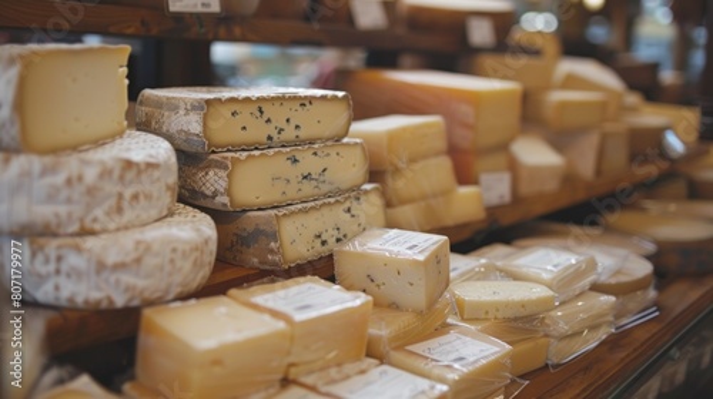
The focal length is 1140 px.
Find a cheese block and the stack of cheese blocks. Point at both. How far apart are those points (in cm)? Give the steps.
Cheese block: pixel (241, 116), depth ≈ 99.7 cm
Stack of cheese blocks: pixel (267, 167), depth ≈ 100.8 cm
Offset in the image plane ≈ 4.9 cm
Depth offset = 100.8 - 99.7 = 1.1 cm
Distance = √(offset in the image plane² + depth offset²) = √(4.9² + 1.1²) = 5.0 cm
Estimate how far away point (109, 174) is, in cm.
85.2
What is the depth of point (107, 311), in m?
0.874
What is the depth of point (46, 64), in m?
0.842
